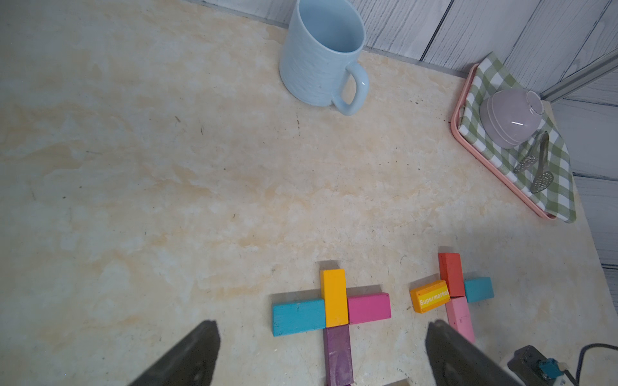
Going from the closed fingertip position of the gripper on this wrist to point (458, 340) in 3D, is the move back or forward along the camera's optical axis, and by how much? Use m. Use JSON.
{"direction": "back", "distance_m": 0.017}

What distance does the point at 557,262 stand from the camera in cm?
43.8

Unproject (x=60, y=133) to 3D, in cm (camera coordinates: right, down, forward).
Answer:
(-25.7, -6.5, 21.8)

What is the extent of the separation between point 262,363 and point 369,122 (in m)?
0.342

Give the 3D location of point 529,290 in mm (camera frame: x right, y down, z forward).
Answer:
(389, 149, 391)

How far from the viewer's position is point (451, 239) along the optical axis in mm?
357

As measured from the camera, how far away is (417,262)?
0.325 metres

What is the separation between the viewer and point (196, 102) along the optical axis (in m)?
0.270

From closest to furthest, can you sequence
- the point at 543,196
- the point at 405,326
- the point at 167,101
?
the point at 167,101 → the point at 405,326 → the point at 543,196

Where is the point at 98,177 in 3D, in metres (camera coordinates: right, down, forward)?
(-0.222, -0.023, 0.220)

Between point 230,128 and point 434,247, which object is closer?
point 230,128

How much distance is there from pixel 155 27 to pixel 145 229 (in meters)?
0.242

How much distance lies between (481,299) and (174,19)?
57.5cm

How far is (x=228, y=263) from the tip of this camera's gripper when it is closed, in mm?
176

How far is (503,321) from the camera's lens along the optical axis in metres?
0.356

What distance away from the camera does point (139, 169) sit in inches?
9.21

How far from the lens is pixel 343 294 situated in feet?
0.858

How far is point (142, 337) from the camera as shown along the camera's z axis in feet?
0.669

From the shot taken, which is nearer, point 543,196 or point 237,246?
point 237,246

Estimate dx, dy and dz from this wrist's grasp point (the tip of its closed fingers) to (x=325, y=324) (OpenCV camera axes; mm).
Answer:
(12, 80, 152)

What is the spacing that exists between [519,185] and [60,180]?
683mm

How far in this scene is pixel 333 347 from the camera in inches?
9.68

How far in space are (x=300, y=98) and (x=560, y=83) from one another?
679 mm

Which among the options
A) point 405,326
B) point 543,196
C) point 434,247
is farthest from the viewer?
point 543,196

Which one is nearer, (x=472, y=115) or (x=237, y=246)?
(x=237, y=246)

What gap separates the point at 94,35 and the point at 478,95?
61.4cm

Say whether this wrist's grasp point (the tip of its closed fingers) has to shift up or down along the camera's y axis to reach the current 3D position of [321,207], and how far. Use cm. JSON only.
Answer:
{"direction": "up", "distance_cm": 4.3}
